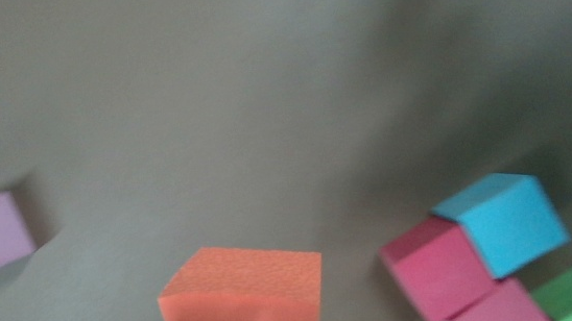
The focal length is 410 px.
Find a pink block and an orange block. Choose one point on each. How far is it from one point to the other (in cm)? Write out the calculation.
Pink block: at (433, 261), depth ~ 31.3 cm
Orange block: at (242, 307), depth ~ 14.1 cm
Gap across the image ~ 13.7 cm
Depth gap = 31.3 - 14.1 = 17.2 cm
Total distance = sqrt(gap across the image**2 + depth gap**2) = sqrt(13.7**2 + 17.2**2) = 22.0 cm
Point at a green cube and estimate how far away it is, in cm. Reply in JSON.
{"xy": [570, 297], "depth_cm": 32.9}
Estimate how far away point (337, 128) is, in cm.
36.2
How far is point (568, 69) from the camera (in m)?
0.347
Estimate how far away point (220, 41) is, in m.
0.358
